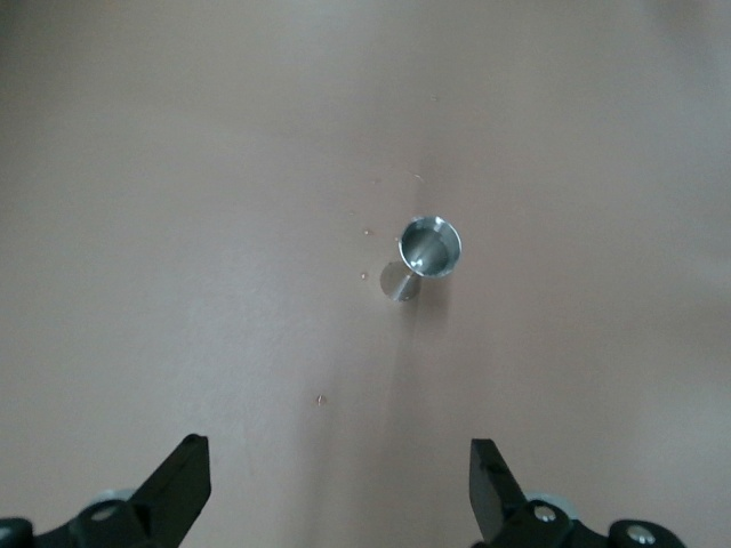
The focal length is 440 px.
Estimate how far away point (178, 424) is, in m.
0.384
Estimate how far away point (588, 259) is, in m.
0.482
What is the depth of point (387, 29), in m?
0.518
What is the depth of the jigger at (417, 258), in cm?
37.4
